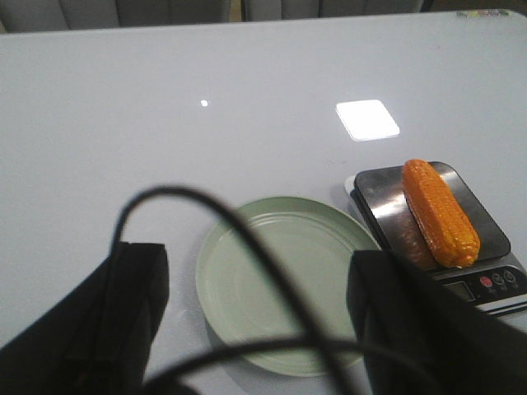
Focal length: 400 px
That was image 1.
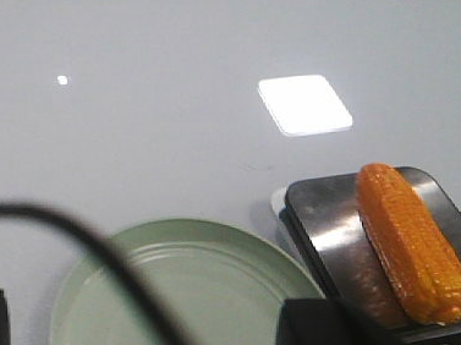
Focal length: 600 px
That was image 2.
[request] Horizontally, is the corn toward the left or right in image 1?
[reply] right
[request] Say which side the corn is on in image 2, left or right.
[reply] right
